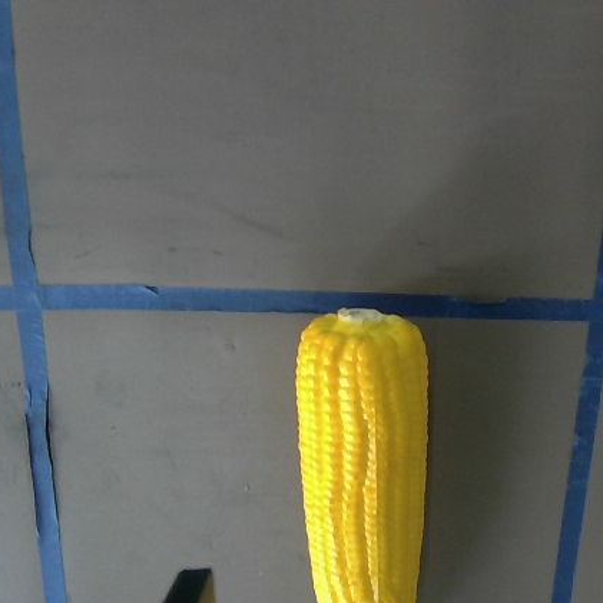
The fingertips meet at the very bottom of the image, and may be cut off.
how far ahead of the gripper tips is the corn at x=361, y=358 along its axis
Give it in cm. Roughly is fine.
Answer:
about 8 cm
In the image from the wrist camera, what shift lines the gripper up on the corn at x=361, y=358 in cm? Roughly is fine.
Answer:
1 cm left, 4 cm up
